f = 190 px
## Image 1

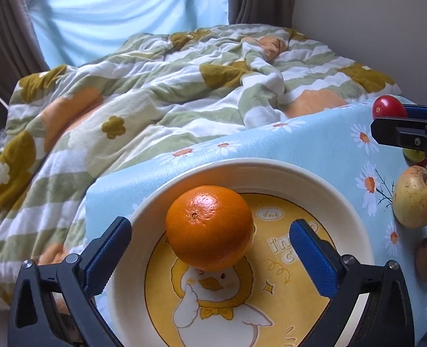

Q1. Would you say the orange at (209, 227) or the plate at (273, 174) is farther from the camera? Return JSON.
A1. {"value": "plate"}

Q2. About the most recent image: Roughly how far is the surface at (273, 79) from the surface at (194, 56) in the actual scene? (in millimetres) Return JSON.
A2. {"value_mm": 436}

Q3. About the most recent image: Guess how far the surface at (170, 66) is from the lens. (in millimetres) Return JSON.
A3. {"value_mm": 565}

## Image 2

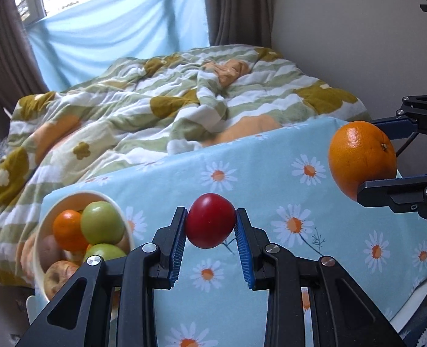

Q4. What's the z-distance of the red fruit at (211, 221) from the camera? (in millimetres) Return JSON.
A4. {"value_mm": 105}

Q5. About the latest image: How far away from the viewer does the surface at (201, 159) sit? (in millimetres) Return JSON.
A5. {"value_mm": 303}

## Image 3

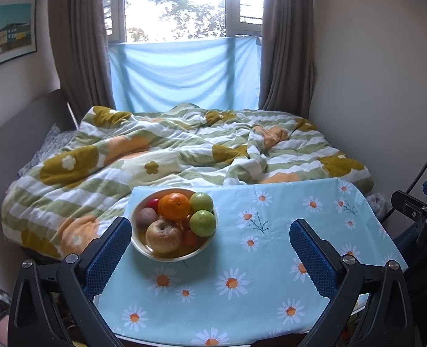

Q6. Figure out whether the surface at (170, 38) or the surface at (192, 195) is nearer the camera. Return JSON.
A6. {"value": "surface at (192, 195)"}

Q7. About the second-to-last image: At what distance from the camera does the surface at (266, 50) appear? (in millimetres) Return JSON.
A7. {"value_mm": 991}

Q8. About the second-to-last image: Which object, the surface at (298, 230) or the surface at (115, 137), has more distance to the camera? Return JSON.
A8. {"value": "surface at (115, 137)"}

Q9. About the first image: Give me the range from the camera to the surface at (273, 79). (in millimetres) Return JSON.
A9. {"value_mm": 434}

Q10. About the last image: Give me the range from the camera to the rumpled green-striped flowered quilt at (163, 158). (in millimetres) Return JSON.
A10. {"value_mm": 884}

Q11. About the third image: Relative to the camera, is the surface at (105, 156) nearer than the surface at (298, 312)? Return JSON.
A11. {"value": false}

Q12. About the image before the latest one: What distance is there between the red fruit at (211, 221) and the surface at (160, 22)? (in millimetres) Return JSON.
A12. {"value_mm": 1425}

